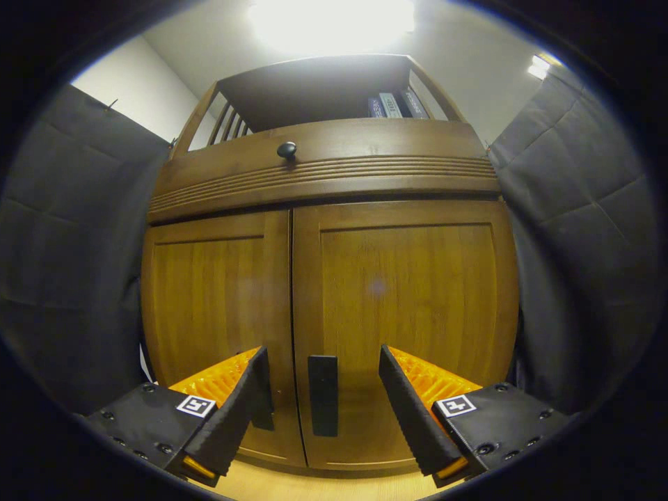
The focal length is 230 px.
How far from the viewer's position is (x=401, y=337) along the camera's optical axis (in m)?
0.22

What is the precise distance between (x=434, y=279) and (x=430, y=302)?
1.11 inches

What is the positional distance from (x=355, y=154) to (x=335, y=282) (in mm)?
170

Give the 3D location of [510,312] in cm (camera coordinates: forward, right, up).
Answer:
(19.1, 20.7, -8.0)

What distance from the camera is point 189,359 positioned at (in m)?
0.25

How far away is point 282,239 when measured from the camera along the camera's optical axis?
0.25 meters

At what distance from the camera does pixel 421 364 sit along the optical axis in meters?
0.11

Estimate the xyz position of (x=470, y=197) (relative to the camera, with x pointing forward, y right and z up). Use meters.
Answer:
(0.230, 0.168, 0.073)

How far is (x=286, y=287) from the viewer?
243 mm

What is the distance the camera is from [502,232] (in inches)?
8.40

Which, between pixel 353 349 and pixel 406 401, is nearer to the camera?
pixel 406 401

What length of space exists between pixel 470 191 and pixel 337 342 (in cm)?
25.2

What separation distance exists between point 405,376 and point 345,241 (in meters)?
0.17

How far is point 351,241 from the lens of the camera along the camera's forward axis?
24.2 centimetres

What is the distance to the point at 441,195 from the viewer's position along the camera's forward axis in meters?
0.23

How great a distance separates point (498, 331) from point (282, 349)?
25.8cm

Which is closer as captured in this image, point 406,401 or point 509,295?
point 406,401

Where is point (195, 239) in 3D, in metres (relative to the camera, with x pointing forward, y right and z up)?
(0.269, -0.193, 0.018)

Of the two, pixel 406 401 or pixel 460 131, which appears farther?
pixel 460 131

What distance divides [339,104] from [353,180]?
1.817 feet

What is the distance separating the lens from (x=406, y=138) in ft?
0.79
